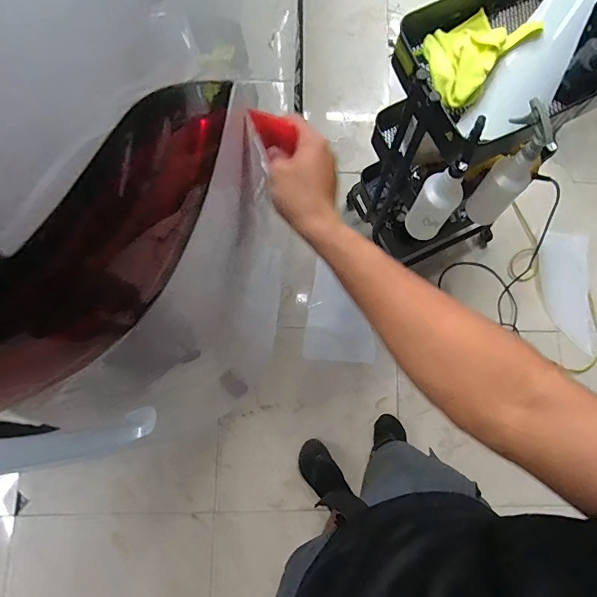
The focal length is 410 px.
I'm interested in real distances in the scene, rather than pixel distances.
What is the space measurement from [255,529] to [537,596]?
119.7cm

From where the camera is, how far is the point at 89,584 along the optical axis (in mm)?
1276

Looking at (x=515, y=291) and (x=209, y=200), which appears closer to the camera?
(x=209, y=200)

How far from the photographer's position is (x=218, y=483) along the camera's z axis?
1298 mm

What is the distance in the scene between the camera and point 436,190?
0.814 metres

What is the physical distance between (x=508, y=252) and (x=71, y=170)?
1.494 meters

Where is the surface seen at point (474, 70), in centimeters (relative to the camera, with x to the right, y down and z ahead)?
(34.5, -44.0, 79.9)

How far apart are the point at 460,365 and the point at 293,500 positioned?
1100mm

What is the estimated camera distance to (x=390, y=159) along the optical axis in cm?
105.2

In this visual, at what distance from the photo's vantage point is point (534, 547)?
0.248m

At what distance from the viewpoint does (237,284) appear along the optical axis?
4.479 feet

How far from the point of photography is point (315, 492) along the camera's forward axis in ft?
4.094

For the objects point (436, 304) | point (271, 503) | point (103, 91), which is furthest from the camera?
point (271, 503)

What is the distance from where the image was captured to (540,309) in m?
1.414

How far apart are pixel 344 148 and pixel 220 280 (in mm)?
704

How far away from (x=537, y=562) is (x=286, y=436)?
1.138m

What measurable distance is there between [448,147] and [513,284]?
2.701 feet

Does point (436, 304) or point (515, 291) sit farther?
point (515, 291)

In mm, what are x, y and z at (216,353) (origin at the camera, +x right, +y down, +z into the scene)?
(-258, 181, 1351)

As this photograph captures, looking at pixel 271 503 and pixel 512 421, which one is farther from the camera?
pixel 271 503

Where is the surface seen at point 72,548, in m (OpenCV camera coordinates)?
(-0.691, 0.777, 1.295)

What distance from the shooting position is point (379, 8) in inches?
71.54

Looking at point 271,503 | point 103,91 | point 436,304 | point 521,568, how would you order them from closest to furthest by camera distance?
point 521,568, point 103,91, point 436,304, point 271,503
